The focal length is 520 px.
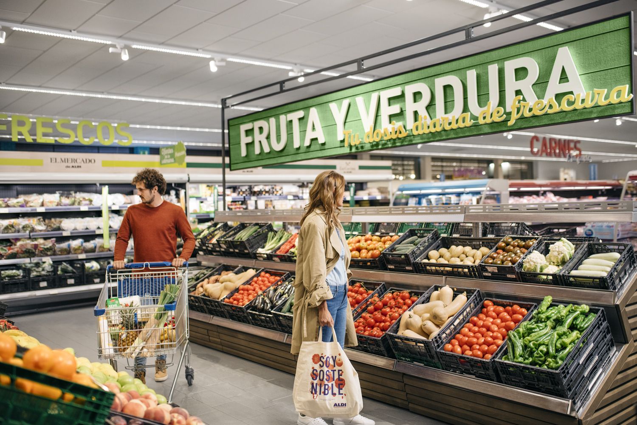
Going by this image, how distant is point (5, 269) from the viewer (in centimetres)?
822

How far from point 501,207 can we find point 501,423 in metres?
1.67

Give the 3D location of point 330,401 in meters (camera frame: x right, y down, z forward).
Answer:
(0.07, 1.15, 3.21)

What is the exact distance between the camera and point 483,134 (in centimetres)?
417

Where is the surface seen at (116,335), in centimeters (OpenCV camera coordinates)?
(-140, 85, 362)

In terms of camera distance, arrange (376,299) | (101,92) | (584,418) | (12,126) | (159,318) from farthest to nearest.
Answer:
1. (101,92)
2. (12,126)
3. (376,299)
4. (159,318)
5. (584,418)

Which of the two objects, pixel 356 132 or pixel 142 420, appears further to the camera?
pixel 356 132

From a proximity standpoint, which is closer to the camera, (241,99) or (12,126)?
(12,126)

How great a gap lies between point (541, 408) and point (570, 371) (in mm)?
300

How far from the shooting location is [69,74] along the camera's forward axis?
8.83 meters

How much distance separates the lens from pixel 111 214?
926cm

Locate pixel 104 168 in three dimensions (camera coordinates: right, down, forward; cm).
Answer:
(-376, -78, 920)

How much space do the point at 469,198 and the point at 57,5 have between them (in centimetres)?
770

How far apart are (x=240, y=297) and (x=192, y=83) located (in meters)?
5.67

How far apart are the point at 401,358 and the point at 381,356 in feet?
0.73

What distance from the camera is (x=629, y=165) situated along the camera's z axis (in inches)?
1136

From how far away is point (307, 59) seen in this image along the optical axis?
27.8 feet

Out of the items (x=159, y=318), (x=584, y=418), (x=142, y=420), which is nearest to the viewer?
(x=142, y=420)

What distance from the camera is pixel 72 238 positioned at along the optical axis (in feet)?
30.1

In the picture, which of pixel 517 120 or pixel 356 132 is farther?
pixel 356 132

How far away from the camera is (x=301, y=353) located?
3.26 metres

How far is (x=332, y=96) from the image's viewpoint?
5453 mm

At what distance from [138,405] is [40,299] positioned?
24.3ft
